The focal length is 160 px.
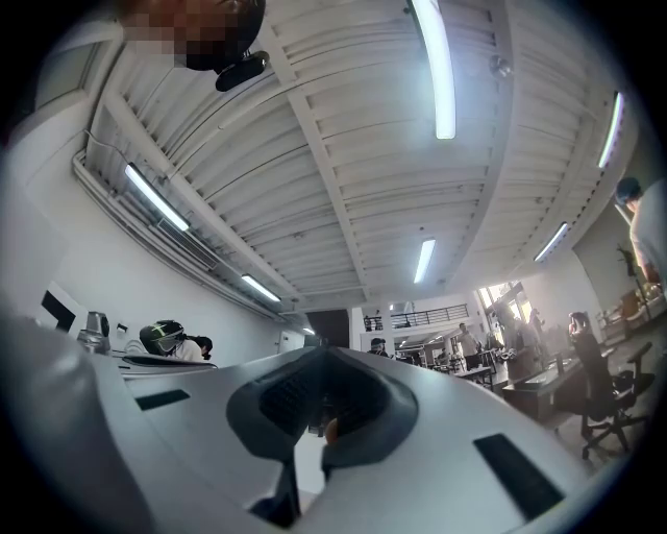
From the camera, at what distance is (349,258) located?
105.74 inches

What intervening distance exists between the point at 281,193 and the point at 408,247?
6.714 feet

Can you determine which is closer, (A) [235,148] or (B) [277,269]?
(A) [235,148]

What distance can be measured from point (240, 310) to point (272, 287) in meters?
1.21

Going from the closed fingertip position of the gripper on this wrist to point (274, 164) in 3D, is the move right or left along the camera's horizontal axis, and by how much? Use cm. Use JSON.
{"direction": "left", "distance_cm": 56.8}

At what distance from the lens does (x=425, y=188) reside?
5.067 feet

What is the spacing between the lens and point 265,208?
6.074 ft

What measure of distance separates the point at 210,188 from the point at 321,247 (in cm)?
177.6

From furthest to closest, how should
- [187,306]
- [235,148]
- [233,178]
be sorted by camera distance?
1. [187,306]
2. [233,178]
3. [235,148]

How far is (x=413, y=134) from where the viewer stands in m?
1.09

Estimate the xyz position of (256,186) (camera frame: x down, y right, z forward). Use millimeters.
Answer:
(-971, -850, 1596)

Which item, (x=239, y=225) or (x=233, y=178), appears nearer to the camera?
(x=233, y=178)

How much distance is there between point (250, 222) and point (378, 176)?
5.781 feet

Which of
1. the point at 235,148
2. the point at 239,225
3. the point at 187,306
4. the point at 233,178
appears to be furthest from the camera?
the point at 187,306

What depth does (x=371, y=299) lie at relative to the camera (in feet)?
12.58

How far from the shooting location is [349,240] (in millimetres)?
2118

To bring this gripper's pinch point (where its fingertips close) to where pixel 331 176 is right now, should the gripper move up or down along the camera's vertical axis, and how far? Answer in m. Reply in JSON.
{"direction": "up", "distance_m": 0.959}

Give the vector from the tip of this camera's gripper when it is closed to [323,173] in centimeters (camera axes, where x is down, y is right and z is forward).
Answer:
(-96.7, -5.8, 124.6)

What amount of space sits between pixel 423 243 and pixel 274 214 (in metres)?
1.99

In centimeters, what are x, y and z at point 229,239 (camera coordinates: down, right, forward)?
(-46.0, -150.2, 209.5)

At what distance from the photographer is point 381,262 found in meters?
2.77

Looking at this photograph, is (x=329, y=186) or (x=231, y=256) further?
(x=231, y=256)

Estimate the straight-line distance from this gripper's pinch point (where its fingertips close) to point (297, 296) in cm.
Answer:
381.4

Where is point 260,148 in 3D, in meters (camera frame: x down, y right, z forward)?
(-1.201, -0.696, 1.250)

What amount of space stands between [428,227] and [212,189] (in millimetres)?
2967

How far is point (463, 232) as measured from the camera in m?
2.02

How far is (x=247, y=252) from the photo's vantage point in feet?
7.91
